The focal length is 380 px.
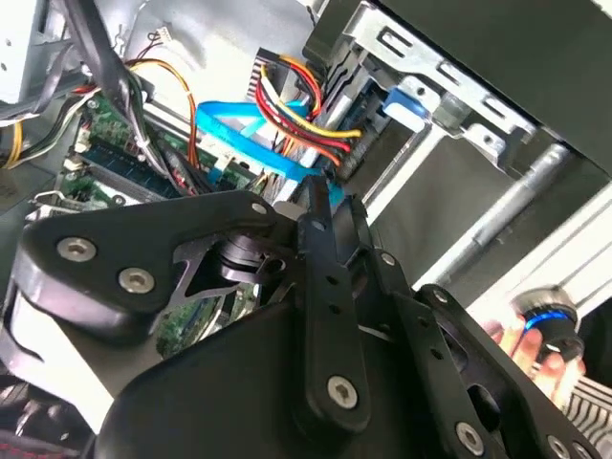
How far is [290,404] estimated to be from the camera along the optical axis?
0.064 m

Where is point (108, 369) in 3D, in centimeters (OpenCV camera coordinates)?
(-3.2, 2.3, 6.2)

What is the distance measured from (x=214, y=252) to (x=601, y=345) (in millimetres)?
773

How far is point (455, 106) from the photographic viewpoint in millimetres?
160

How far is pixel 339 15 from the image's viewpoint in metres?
0.125

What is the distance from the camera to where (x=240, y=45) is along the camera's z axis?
11.17 inches

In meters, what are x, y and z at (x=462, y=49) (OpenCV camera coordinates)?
(0.053, -0.059, 0.125)

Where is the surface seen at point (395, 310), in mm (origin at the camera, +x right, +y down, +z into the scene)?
(23, 21, 95)

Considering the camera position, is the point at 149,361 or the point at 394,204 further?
the point at 394,204

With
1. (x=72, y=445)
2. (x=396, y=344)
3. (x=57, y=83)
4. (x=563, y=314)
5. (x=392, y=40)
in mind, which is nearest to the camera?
(x=396, y=344)

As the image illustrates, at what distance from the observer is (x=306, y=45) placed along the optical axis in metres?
0.130

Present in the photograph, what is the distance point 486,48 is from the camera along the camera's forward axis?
0.408 ft

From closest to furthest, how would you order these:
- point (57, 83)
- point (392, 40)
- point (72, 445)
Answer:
point (392, 40) → point (57, 83) → point (72, 445)

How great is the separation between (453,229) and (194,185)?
0.171 metres

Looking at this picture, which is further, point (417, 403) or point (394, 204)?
point (394, 204)

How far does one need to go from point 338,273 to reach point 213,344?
3.8 cm

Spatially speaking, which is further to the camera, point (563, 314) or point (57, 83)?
point (563, 314)

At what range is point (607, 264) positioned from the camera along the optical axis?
0.382 m

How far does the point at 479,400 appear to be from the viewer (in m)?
0.098

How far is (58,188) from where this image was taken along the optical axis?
1.104 feet

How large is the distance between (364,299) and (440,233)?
5.33 inches

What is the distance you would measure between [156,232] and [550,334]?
41.3 cm

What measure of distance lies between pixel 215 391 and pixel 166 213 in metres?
0.045
